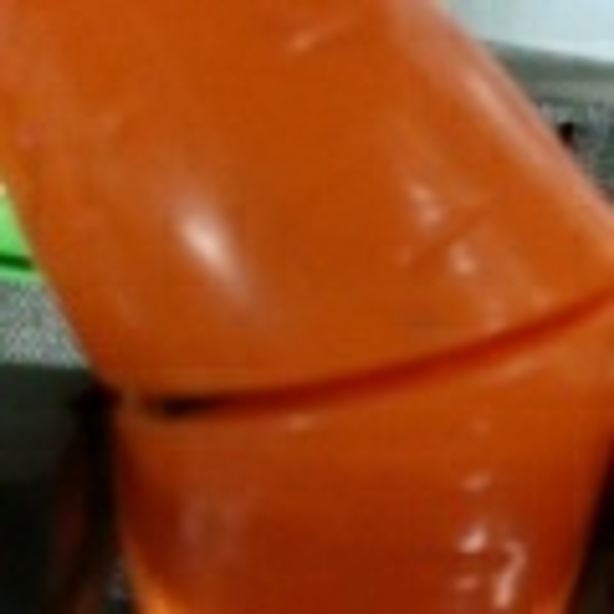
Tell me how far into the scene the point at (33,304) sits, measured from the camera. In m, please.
0.161 m
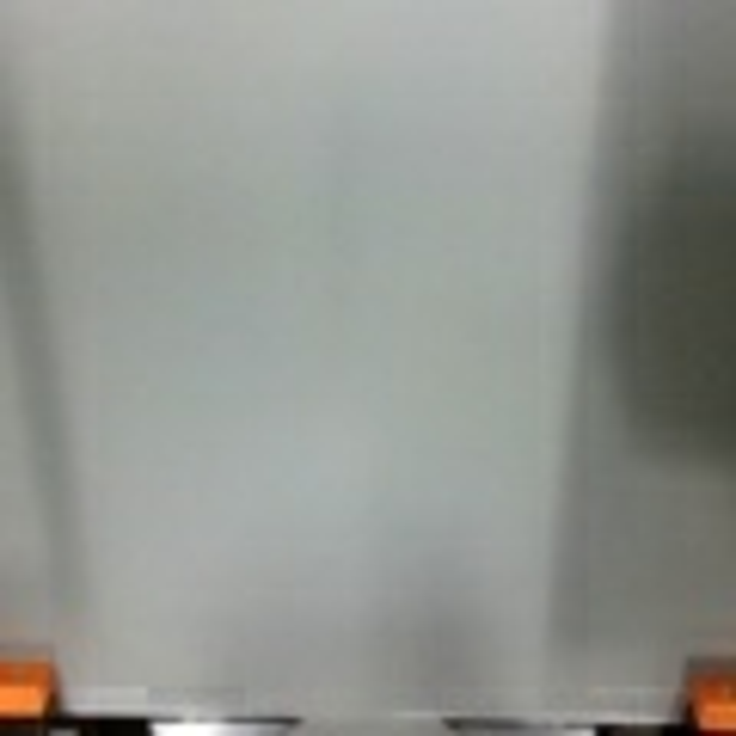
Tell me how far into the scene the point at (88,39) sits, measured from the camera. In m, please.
0.291 m
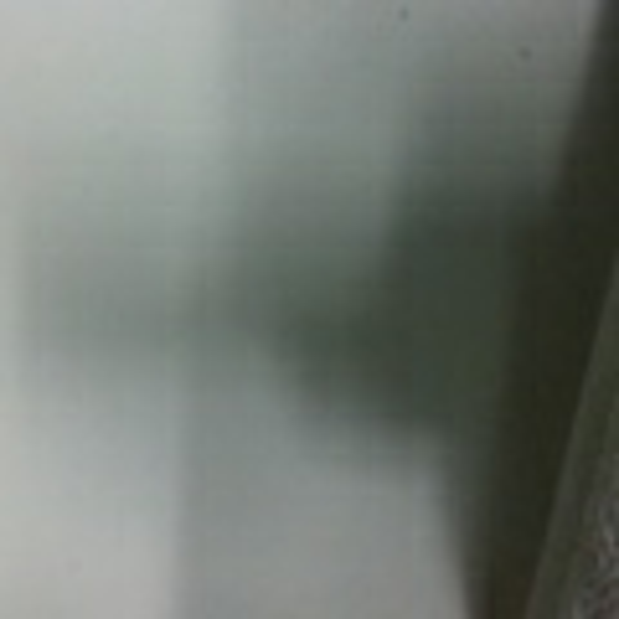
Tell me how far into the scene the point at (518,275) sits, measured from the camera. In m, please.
0.199 m
